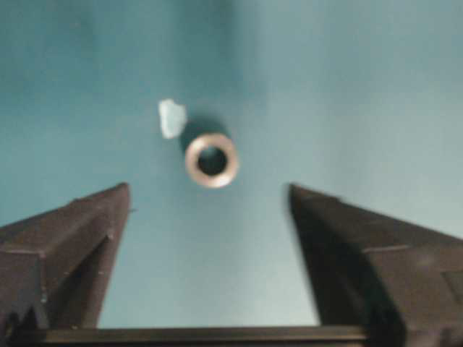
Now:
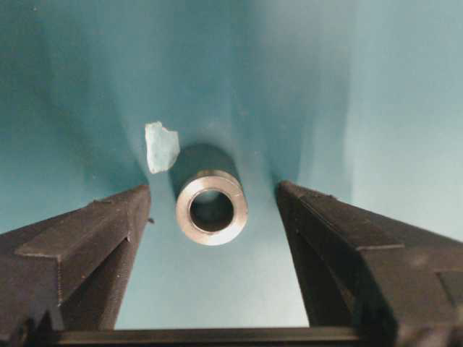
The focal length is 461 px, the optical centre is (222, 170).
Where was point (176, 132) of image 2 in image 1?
[184, 106]
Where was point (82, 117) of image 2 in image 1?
[115, 98]
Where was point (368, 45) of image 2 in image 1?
[318, 34]
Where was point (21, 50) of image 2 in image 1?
[70, 53]
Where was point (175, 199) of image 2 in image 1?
[183, 153]
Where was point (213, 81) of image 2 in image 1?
[207, 67]
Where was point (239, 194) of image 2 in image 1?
[232, 148]
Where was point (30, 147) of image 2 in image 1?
[78, 122]
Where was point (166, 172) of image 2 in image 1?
[176, 135]
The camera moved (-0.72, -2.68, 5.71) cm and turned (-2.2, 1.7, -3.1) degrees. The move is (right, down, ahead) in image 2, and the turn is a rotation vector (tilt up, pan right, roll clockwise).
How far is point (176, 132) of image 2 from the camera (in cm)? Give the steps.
Same point in image 1: (184, 106)
Lens distortion: small
With the camera's turn undone = (184, 106) rotated by (2.2, -1.7, 3.1) degrees = (174, 85)
Shift in y = 85 - 132 = -47 px
Pixels from centre = 85 - 170 = -85 px
Depth = (focal length * move down - pixels from centre * move ahead) / shift = (461 * (-2.68) - (-85) * 5.71) / (-47) = (-1235.48 - (-485.35)) / (-47) = -750.13 / (-47) = 16.0 cm
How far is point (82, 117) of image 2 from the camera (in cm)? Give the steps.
Same point in image 1: (115, 98)
Lens distortion: small
With the camera's turn undone = (115, 98) rotated by (2.2, -1.7, 3.1) degrees = (104, 73)
Shift in y = 73 - 117 = -44 px
Pixels from centre = 73 - 170 = -97 px
Depth = (focal length * move down - pixels from centre * move ahead) / shift = (461 * (-2.68) - (-97) * 5.71) / (-44) = (-1235.48 - (-553.87)) / (-44) = -681.61 / (-44) = 15.5 cm
